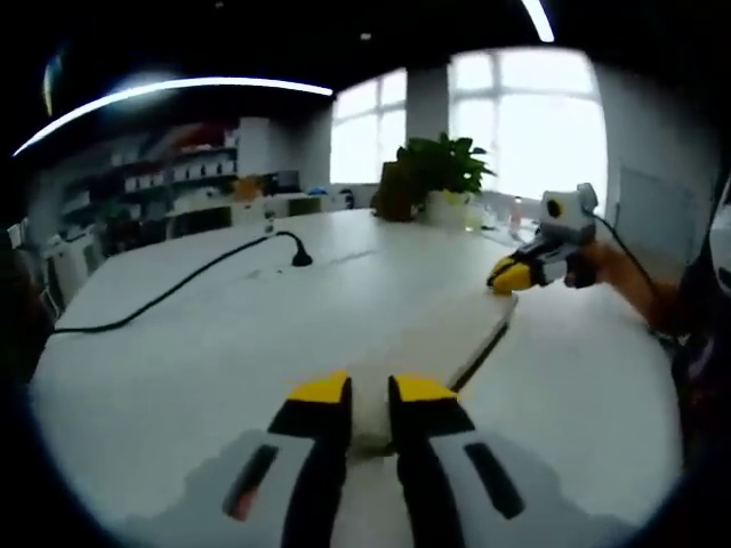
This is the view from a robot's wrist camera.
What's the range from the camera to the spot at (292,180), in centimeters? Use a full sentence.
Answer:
In camera coordinates, the spot at (292,180) has a depth of 307.2 centimeters.
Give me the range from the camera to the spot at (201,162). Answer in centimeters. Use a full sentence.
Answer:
The distance between the lens and the spot at (201,162) is 328.4 centimeters.
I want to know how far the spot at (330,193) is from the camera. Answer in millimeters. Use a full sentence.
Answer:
Seen from the camera, the spot at (330,193) lies at a depth of 3593 millimeters.
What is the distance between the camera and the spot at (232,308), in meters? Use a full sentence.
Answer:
In this image, the depth of the spot at (232,308) is roughly 0.251 meters.
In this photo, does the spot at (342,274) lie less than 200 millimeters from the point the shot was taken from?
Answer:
no
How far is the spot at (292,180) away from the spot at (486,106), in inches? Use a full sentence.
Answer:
Going straight from the spot at (292,180) to the spot at (486,106) covers 105.1 inches.
